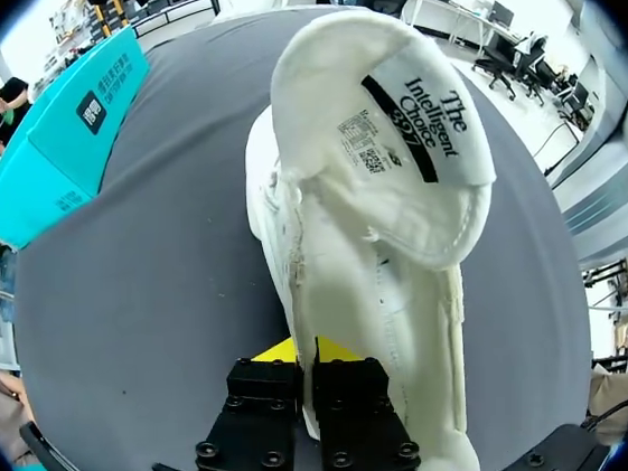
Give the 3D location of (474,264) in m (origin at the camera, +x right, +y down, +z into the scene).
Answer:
(0.152, 0.026, 0.186)

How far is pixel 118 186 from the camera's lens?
0.210m

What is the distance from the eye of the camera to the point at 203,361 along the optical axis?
0.151m

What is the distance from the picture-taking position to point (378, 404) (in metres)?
0.062

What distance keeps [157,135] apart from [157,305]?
0.710ft

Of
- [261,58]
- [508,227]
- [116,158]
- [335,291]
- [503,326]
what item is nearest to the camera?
[335,291]

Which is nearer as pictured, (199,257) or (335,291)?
(335,291)

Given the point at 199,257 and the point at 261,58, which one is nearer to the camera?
the point at 199,257

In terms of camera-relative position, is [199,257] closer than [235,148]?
Yes

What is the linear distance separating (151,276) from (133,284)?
24mm

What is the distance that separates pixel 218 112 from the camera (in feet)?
0.821

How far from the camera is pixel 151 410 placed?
127 mm

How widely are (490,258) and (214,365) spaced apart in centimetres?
26.9

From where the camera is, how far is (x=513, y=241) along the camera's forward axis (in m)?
0.197

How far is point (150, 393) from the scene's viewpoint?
13.4 centimetres

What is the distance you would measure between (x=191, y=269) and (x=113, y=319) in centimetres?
10.6

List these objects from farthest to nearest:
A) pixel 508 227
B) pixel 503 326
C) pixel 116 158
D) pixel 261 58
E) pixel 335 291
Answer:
pixel 261 58, pixel 116 158, pixel 508 227, pixel 503 326, pixel 335 291

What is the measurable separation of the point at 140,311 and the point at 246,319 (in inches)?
4.11

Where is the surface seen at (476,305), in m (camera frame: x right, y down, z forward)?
(0.148, 0.062, 0.171)

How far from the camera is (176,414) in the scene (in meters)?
0.129

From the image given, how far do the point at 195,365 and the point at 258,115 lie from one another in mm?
263

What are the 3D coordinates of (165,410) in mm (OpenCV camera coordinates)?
(-127, 148, 129)

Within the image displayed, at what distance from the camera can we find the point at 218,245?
187 mm
